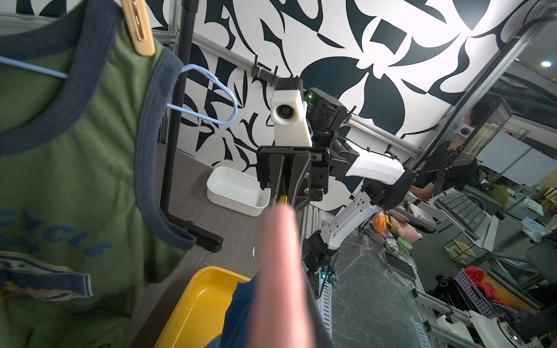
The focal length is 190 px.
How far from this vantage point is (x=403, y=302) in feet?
0.24

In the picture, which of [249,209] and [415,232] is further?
[415,232]

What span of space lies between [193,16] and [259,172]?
286 mm

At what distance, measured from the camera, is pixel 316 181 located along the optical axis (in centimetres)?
27.3

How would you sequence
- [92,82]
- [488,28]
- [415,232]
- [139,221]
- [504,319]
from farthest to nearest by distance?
[415,232]
[504,319]
[488,28]
[139,221]
[92,82]

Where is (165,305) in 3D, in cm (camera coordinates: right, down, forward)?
(-5.1, 5.5, 8.3)

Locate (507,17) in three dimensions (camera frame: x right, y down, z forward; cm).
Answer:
(64.3, -40.4, 55.8)

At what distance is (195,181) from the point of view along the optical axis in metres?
0.79

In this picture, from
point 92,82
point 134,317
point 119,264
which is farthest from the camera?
point 119,264

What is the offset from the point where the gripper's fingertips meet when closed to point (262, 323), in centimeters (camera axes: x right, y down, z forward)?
(-0.7, -0.4, -3.3)

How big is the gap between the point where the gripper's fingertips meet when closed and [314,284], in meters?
0.64

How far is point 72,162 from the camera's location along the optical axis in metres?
0.18

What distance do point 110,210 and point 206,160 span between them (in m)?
0.76

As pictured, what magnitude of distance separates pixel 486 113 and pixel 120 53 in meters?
0.80

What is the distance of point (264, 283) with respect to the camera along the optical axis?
0.07 meters

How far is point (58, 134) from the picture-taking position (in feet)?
0.53

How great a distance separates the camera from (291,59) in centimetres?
68.4

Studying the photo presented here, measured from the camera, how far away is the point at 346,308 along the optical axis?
636 mm

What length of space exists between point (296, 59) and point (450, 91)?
21.21 inches

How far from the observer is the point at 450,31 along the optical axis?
0.59 metres

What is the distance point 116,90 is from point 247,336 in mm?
192

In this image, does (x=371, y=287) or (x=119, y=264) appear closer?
(x=119, y=264)

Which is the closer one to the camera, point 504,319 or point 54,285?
point 54,285

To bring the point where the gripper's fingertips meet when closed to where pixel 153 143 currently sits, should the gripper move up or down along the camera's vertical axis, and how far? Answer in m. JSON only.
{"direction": "up", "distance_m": 0.073}

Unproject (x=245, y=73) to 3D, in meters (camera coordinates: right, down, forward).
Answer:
(-0.145, -0.329, 0.727)

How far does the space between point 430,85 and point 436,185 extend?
321 mm

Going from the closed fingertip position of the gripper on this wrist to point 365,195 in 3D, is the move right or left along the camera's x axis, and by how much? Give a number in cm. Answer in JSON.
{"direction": "right", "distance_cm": 23.1}
